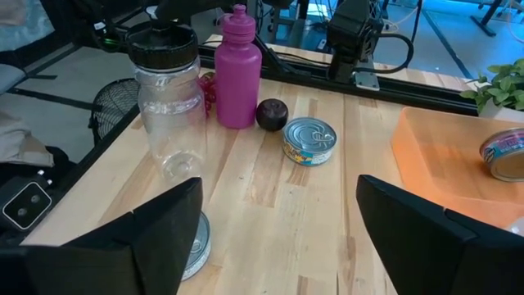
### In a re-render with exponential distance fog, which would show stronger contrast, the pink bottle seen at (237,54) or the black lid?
The black lid.

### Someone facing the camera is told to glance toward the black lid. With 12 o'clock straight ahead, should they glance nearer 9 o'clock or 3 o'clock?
3 o'clock.

